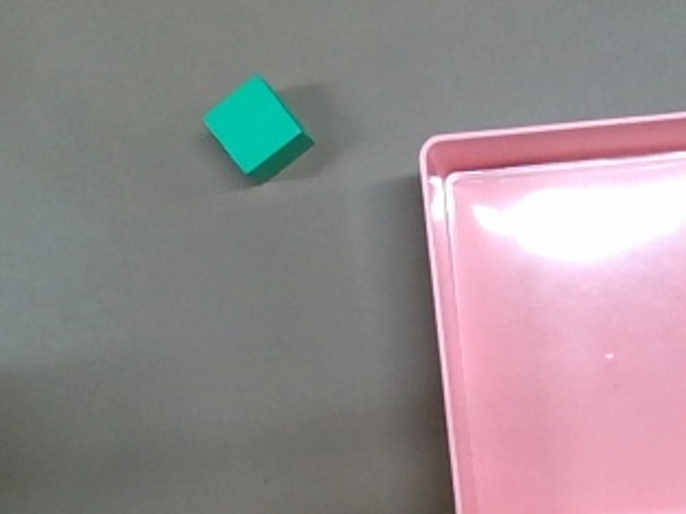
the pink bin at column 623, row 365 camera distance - 60.7 centimeters
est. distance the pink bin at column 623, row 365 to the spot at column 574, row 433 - 6.3 centimeters
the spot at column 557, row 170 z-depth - 61.7 centimeters
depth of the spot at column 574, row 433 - 61.2 centimeters
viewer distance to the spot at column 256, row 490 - 65.4 centimeters
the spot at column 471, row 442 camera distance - 62.5 centimeters
